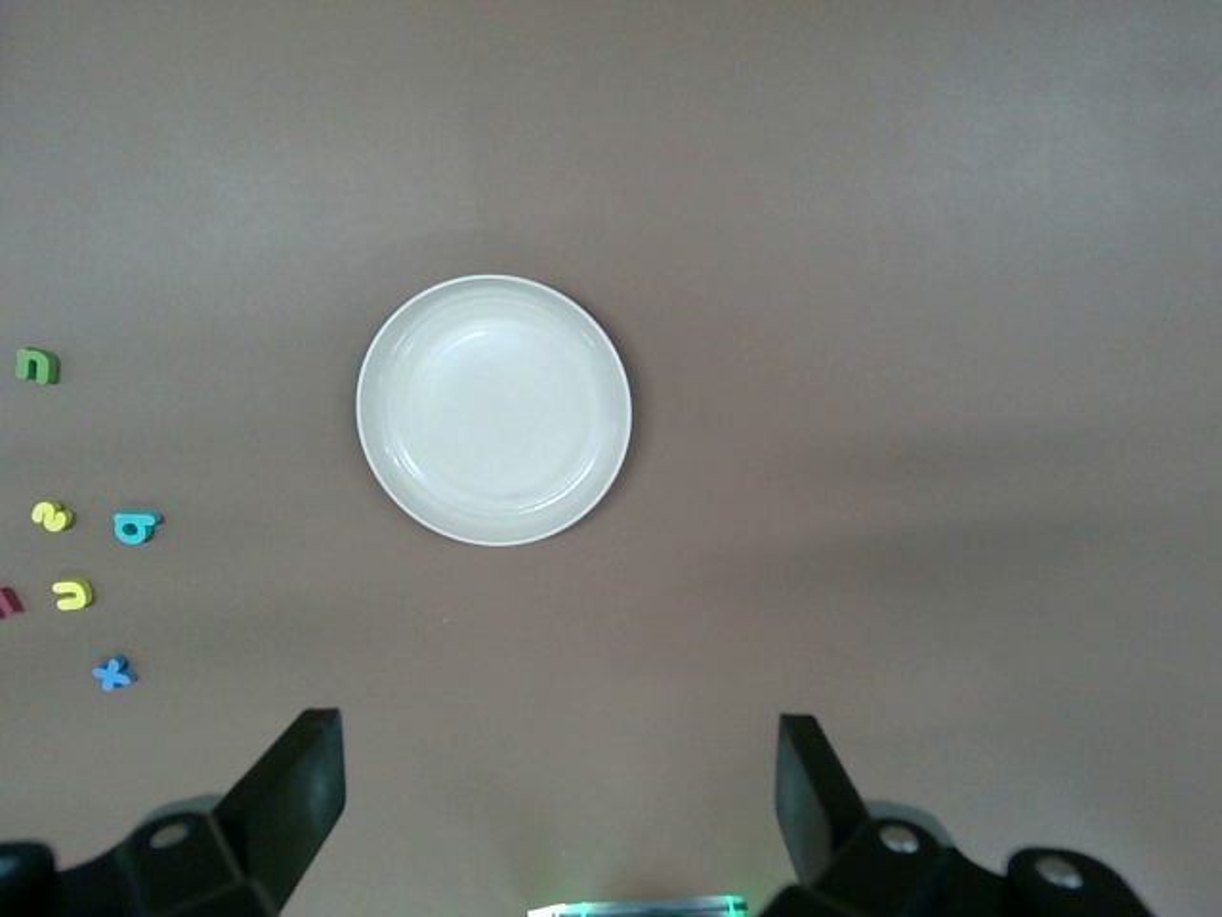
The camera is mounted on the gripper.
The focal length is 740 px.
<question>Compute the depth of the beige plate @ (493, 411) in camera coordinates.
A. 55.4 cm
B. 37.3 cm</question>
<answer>A</answer>
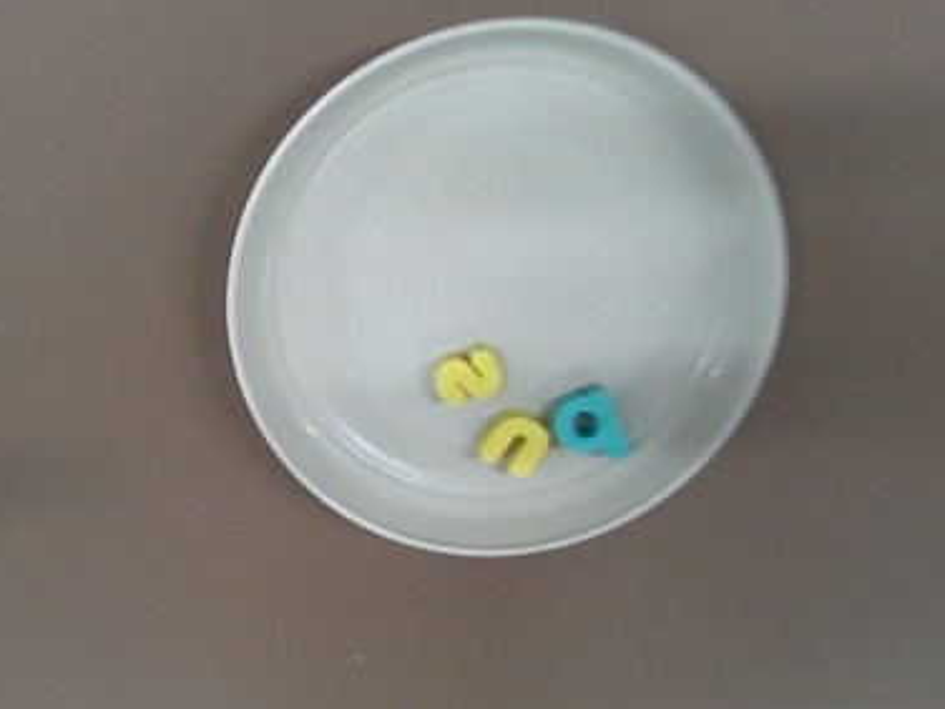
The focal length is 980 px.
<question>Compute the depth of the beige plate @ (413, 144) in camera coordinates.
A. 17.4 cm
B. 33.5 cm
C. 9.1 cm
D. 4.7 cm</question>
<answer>B</answer>
